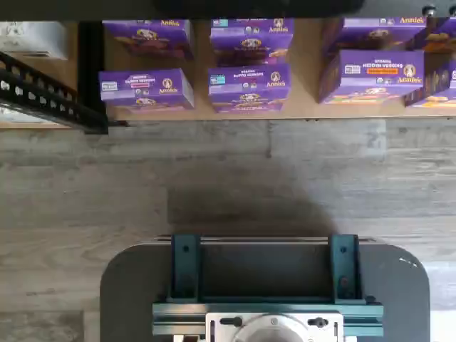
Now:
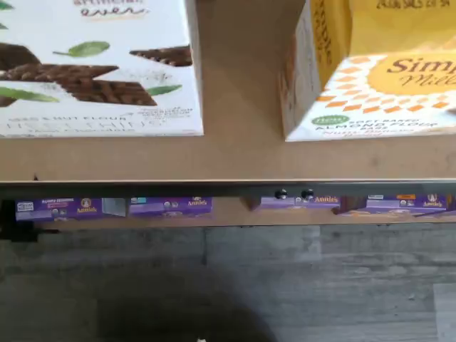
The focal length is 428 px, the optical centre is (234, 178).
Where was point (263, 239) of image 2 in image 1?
[328, 134]
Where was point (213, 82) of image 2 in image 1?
out of view
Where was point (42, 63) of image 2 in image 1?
out of view
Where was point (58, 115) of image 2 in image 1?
out of view
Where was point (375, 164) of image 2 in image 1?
out of view
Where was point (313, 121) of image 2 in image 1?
out of view
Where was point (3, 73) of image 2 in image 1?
out of view
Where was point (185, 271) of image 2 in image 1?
[250, 164]
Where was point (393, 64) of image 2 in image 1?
out of view
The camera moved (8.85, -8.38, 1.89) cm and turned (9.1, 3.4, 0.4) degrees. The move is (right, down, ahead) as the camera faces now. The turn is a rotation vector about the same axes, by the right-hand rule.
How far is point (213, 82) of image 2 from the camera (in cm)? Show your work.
Match in image 1: out of view, so can't triangulate
Estimated depth: about 28.4 cm
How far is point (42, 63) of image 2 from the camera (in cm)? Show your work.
Match in image 1: out of view, so can't triangulate
Estimated depth: about 15.5 cm
